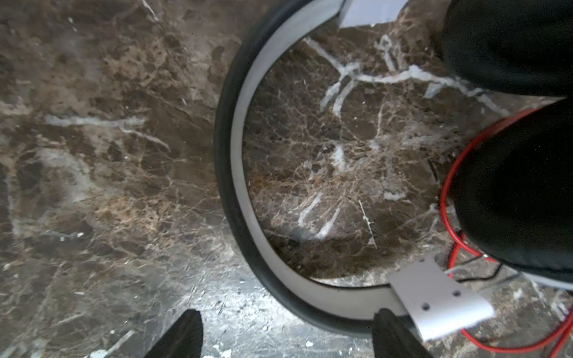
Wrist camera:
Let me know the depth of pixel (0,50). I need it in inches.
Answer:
Approximately 4.7 inches.
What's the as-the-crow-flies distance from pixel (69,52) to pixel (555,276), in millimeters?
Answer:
Approximately 247 millimeters.
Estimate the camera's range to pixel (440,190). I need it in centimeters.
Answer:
Approximately 16.8 centimeters.
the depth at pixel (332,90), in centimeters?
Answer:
Approximately 14.9 centimeters.
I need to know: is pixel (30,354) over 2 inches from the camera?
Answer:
Yes.
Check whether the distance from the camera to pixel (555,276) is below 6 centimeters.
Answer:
No.
